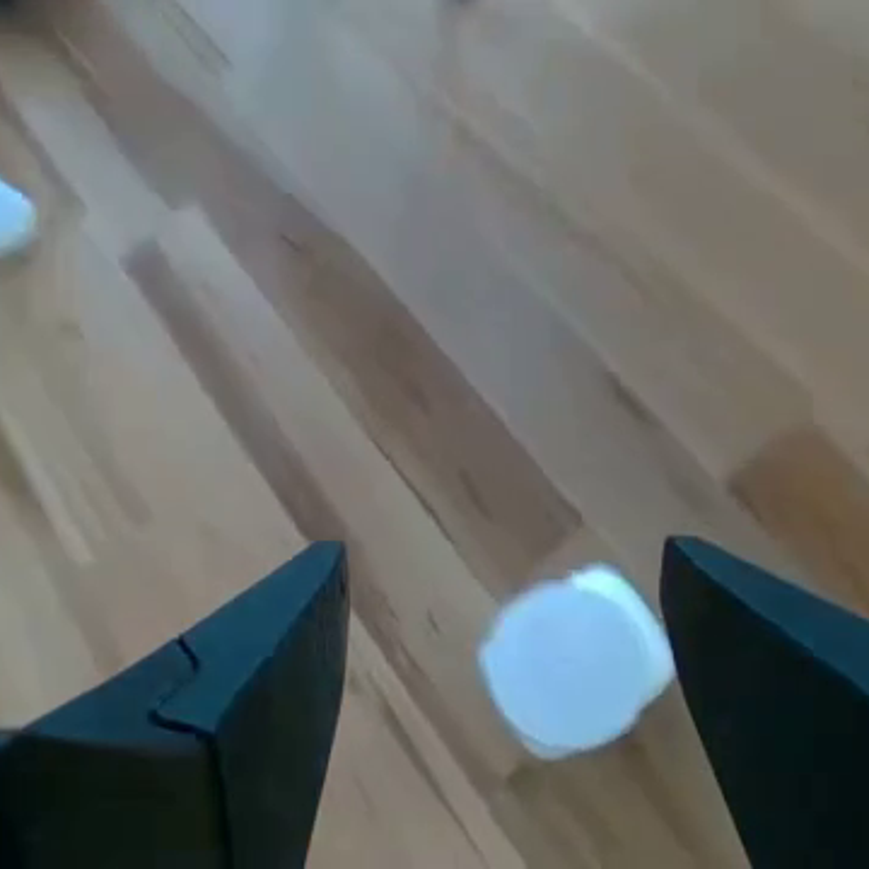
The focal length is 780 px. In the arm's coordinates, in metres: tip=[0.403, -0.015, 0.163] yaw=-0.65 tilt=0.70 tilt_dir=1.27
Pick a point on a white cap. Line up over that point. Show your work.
White cap: pixel (575, 650)
Where the gripper would land: (590, 612)
Error right in the image ≈ -0.004 m
Error up in the image ≈ -0.009 m
Image right, in the arm's axes = (cos(yaw), sin(yaw)) = (cos(-0.65), sin(-0.65)) = (0.796, -0.605)
Image up, in the arm's axes = (-sin(yaw), cos(yaw)) = (0.605, 0.796)
Move = error right × image right + error up × image up = -0.004 × (0.796, -0.605) + (-0.009) × (0.605, 0.796) = (-0.009, -0.005) m
Target = tip + move = (0.403, -0.015) + (-0.009, -0.005) = (0.394, -0.020) m
Length of the move = √((-0.009)² + (-0.005)²) = 0.010 m
Lined up before the move (within 0.02 m)? 0.010 < 0.02, so yes
